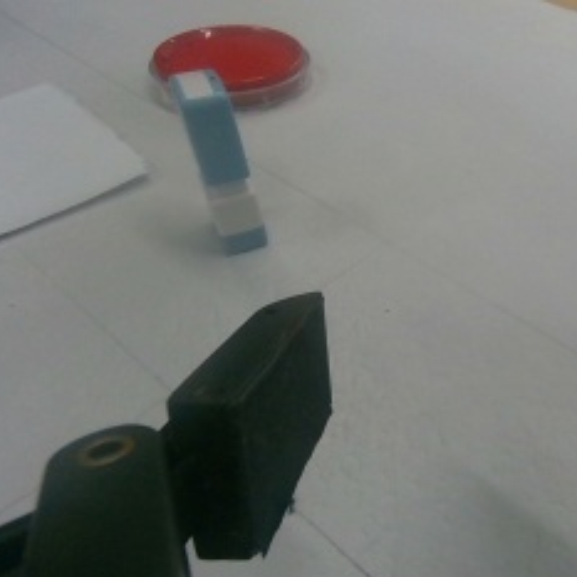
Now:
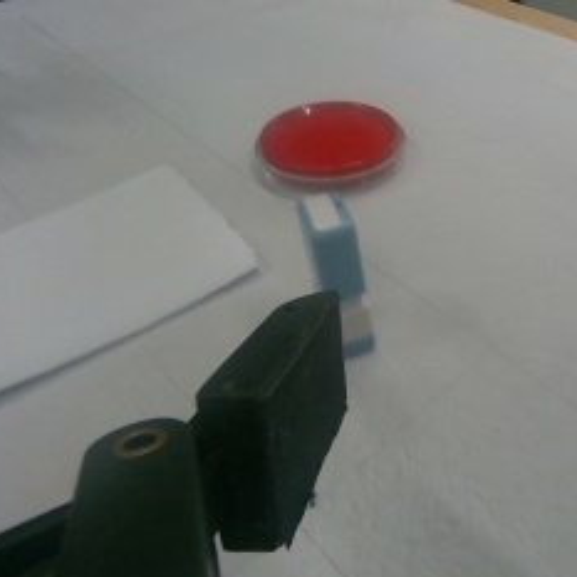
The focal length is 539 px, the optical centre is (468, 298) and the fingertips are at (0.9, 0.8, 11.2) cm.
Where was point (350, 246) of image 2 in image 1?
[226, 121]
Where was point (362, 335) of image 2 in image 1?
[250, 226]
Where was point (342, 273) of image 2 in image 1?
[219, 151]
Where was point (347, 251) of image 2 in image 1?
[224, 127]
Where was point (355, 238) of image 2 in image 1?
[231, 115]
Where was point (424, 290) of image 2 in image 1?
[322, 194]
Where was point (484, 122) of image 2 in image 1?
[394, 50]
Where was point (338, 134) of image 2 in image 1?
[237, 54]
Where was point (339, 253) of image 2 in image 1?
[213, 127]
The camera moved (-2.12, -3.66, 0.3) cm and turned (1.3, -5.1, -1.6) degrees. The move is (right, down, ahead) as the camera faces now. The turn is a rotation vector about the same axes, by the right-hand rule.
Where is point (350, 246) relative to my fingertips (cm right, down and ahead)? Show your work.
In image 1: (226, 121)
Lens distortion: small
Without the rotation = (226, 121) rotated by (-1.3, 5.1, 1.6) degrees = (288, 134)
Shift in y = 134 − 246 = -112 px
Pixels from centre = 134 − 298 = -164 px
Depth = (focal length × move down − pixels from centre × move ahead) ÷ shift = (539 × (-3.66) − (-164) × 0.3) ÷ (-112) = (-1972.74 − (-49.2)) ÷ (-112) = -1923.54 ÷ (-112) = 17.2 cm
Right of the camera = (x − centre x) × depth ÷ focal length = (350 − 468) × 17.2 ÷ 539 = -3.8 cm
Down from the camera = (y − centre y) × depth ÷ focal length = (246 − 298) × 17.2 ÷ 539 = -1.7 cm
From the fingertips = (right, down, depth) − fingertips = (-3.8, -1.7, 17.2) − (0.9, 0.8, 11.2) = (-4.7, -2.5, 6.0) cm
Would closing now pinch that exact spot? no
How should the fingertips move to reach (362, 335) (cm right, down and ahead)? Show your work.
In image 1: (250, 226)
Lens distortion: small
Without the rotation = (250, 226) rotated by (-1.3, 5.1, 1.6) degrees = (306, 235)
Shift in y = 235 − 335 = -100 px
Pixels from centre = 235 − 298 = -63 px
Depth = (focal length × move down − pixels from centre × move ahead) ÷ shift = (539 × (-3.66) − (-63) × 0.3) ÷ (-100) = (-1972.74 − (-18.9)) ÷ (-100) = -1953.84 ÷ (-100) = 19.5 cm
Right of the camera = (x − centre x) × depth ÷ focal length = (362 − 468) × 19.5 ÷ 539 = -3.8 cm
Down from the camera = (y − centre y) × depth ÷ focal length = (335 − 298) × 19.5 ÷ 539 = 1.3 cm
From the fingertips = (right, down, depth) − fingertips = (-3.8, 1.3, 19.5) − (0.9, 0.8, 11.2) = (-4.7, 0.5, 8.3) cm
Would closing now pinch that exact spot? no
